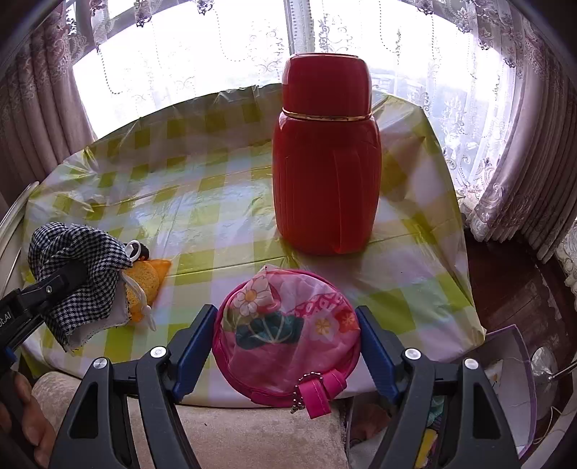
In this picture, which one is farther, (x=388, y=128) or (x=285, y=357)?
(x=388, y=128)

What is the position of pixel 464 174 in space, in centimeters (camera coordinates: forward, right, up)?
(80.9, 91.8, 38.1)

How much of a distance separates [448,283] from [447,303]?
29 millimetres

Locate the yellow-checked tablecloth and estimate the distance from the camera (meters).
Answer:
(202, 202), 0.390 meters

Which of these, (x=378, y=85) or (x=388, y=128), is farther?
(x=378, y=85)

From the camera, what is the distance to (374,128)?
0.185 meters

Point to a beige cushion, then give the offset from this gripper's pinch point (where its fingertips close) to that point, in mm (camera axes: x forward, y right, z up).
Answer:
(252, 433), offset (2, -26, -110)

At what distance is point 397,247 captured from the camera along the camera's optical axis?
277 millimetres

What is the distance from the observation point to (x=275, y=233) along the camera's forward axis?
12.43 inches

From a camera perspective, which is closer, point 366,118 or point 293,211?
point 366,118

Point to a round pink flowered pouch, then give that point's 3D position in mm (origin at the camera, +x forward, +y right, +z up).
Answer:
(285,328), at (93, 0, -35)

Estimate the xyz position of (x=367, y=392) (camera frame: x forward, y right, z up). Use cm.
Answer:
(17.4, 8.1, -13.9)

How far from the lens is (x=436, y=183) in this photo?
0.248 meters

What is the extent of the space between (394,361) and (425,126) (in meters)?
0.332

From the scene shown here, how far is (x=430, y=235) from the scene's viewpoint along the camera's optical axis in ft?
0.899

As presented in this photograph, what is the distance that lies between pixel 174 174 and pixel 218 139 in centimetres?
14.6

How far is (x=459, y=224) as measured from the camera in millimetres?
238

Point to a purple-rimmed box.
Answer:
(512, 382)

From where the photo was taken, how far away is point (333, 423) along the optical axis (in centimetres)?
16.2

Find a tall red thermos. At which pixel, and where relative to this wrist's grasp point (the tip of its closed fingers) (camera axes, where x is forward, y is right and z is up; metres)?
[325, 159], offset (0.058, 0.036, 0.118)

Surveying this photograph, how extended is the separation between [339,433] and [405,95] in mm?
866

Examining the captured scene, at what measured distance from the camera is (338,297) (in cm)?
10.3
